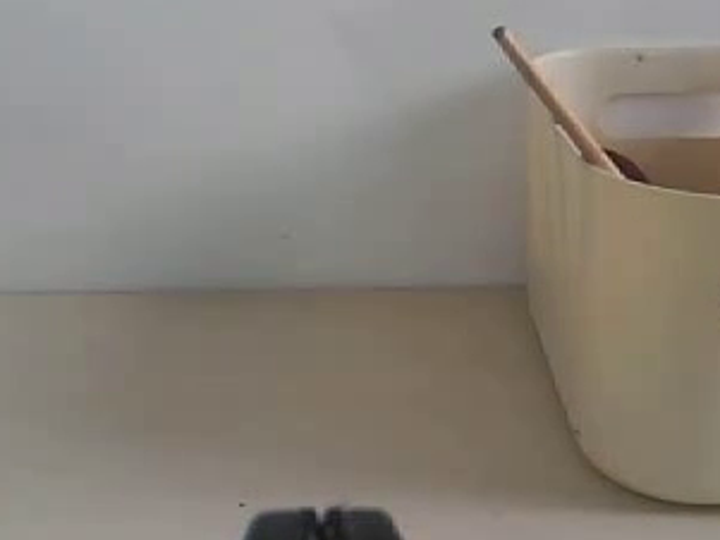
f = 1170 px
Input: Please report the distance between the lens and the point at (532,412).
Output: 56.8 cm
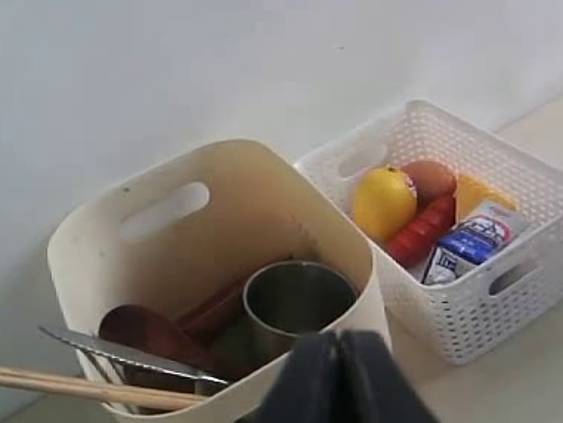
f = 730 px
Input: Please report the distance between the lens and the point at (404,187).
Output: 62.0 cm
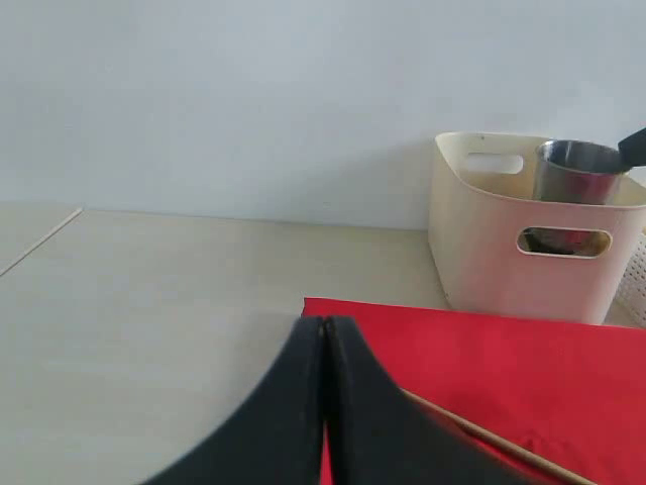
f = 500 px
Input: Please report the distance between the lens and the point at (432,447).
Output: 6.6 cm
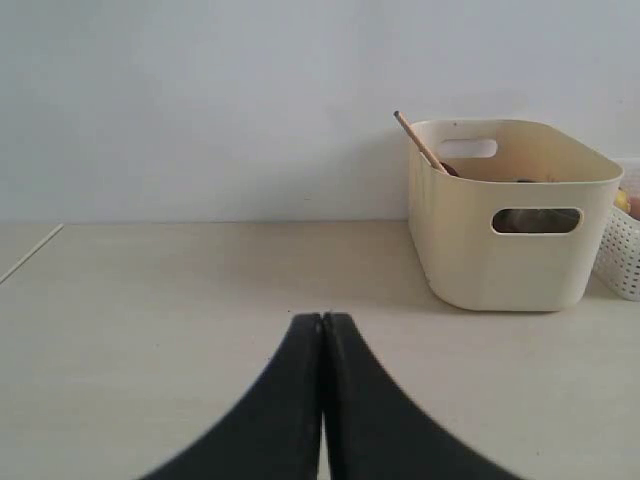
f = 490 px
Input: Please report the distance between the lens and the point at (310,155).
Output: 65.6 cm
